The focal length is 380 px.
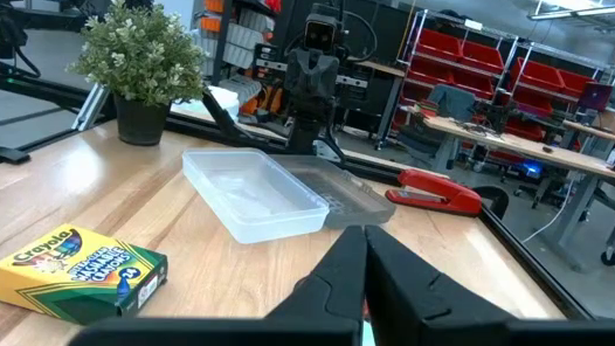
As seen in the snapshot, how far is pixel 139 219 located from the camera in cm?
43.3

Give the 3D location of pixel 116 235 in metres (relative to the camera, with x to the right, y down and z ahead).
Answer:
(-0.195, 0.064, 0.393)

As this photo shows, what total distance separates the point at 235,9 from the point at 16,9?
86.13 inches

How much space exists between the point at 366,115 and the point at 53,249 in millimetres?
4487

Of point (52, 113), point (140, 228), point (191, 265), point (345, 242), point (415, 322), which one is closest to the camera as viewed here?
point (415, 322)

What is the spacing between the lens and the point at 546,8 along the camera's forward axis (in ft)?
14.732

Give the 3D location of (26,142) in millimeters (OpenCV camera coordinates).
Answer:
(-397, -44, 548)

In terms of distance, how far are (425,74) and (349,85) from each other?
13.576 feet

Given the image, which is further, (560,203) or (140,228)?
(560,203)

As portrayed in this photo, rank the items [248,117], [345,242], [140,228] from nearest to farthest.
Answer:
1. [345,242]
2. [140,228]
3. [248,117]

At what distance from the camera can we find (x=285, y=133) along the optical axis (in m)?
0.856

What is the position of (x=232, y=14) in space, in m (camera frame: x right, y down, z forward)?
(-0.532, -1.124, 2.705)

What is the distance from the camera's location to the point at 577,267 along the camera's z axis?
2.663 m

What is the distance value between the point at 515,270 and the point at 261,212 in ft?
1.235

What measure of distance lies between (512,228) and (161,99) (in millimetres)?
3314

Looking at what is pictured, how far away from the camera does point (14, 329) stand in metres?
0.267

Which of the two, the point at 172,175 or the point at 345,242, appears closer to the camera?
the point at 345,242

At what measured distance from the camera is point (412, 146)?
11.717 ft

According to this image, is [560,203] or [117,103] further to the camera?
[560,203]

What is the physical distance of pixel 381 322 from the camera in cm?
8.2

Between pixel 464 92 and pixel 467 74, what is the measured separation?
1.009 metres

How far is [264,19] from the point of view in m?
2.889

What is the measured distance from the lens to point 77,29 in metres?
0.869
